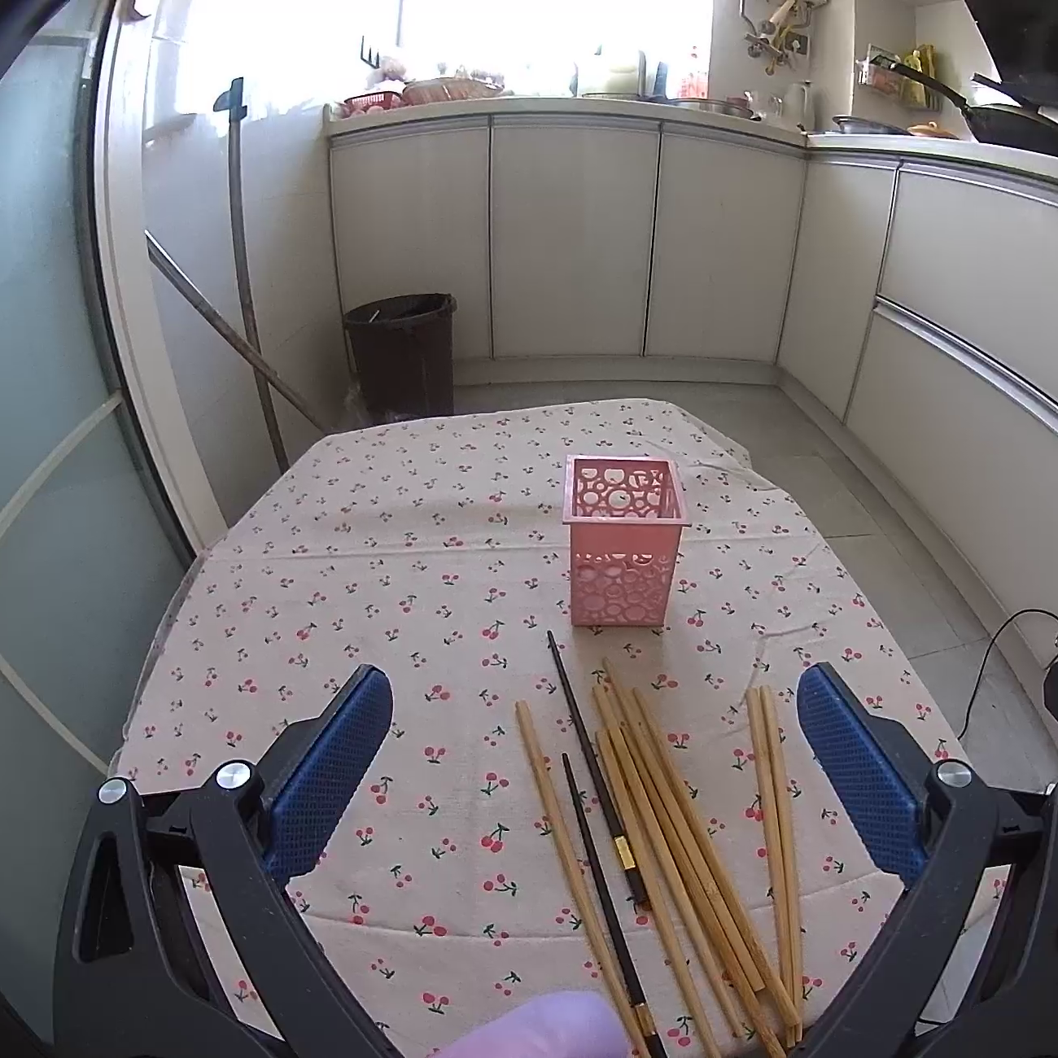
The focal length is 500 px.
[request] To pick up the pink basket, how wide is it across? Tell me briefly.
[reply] Measured across, the pink basket comes to 67 millimetres.
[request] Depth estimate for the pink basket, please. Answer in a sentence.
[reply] The estimated depth of the pink basket from the camera is 297 millimetres.
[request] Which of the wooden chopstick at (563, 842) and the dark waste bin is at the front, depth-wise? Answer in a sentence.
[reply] Looking at the wooden chopstick at (563, 842) and the dark waste bin, what sits nearer the lens is the wooden chopstick.
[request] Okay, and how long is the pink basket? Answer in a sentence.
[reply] The longest visible dimension of the pink basket is 119 millimetres.
